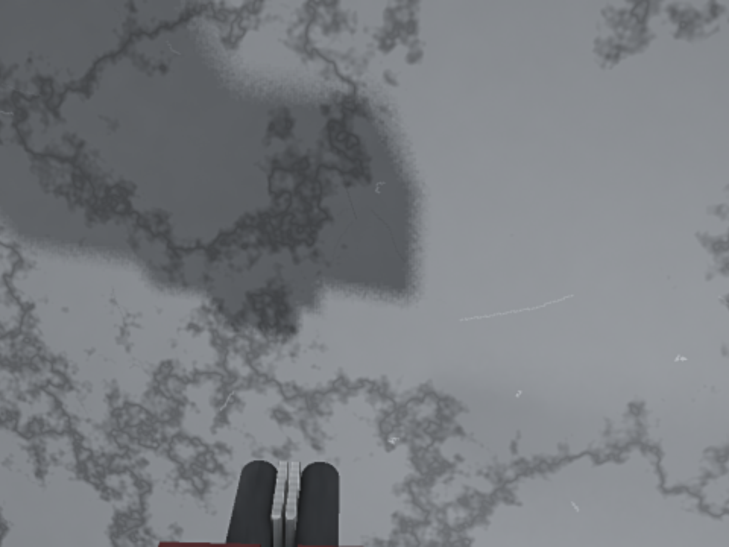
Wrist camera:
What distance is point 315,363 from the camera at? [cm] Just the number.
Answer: 23.1
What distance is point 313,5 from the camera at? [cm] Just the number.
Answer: 20.8
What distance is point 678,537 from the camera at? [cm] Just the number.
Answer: 22.7
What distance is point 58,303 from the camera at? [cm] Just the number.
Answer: 23.9
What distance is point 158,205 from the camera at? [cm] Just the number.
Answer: 22.7
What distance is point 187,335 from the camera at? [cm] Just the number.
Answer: 23.5
